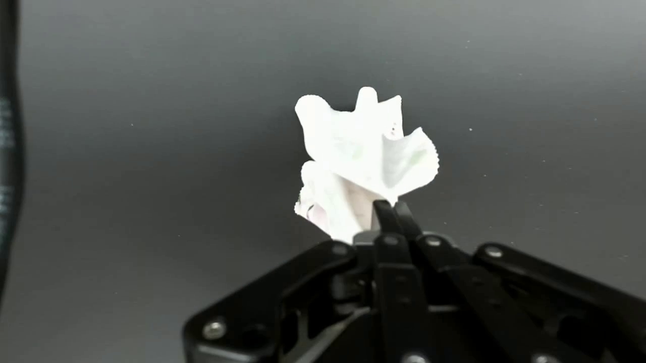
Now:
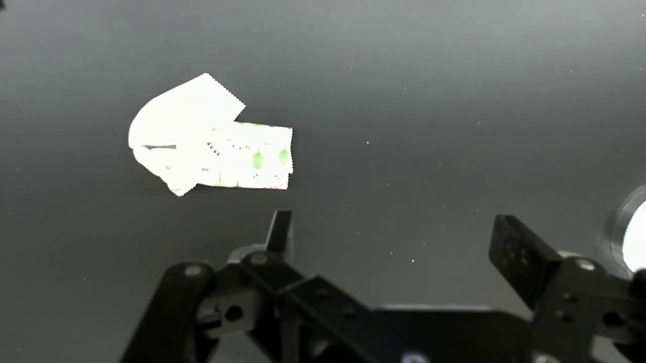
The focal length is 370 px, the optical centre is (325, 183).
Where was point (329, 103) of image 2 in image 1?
[437, 84]
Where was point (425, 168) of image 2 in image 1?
[527, 162]
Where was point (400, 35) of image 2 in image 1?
[526, 16]
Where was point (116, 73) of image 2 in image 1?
[232, 37]
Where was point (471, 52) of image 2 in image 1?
[602, 40]
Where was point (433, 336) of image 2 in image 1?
on the gripper
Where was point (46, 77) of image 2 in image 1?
[167, 37]
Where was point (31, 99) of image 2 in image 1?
[151, 57]
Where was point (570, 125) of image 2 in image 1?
out of view
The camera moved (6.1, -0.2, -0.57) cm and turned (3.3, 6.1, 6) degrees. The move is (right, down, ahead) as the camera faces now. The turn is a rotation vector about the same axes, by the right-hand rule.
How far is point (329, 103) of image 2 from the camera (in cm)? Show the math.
In image 1: (437, 84)
Lens distortion: small
Without the rotation = (437, 84) rotated by (-3.3, -6.1, -6) degrees = (385, 100)
Parallax in x = 385 - 329 = 56 px
Pixels from centre = 385 - 325 = 60 px
Depth = (focal length * move right - pixels from centre * move ahead) / parallax = (370 * 6.1 - 60 * (-0.57)) / 56 = (2257 - (-34.2)) / 56 = 2291.2 / 56 = 40.9 cm
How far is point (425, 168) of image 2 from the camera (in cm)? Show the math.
In image 1: (527, 162)
Lens distortion: small
Without the rotation = (527, 162) rotated by (-3.3, -6.1, -6) degrees = (476, 166)
Parallax in x = 476 - 425 = 51 px
Pixels from centre = 476 - 325 = 151 px
Depth = (focal length * move right - pixels from centre * move ahead) / parallax = (370 * 6.1 - 151 * (-0.57)) / 51 = (2257 - (-86.07)) / 51 = 2343.07 / 51 = 45.9 cm
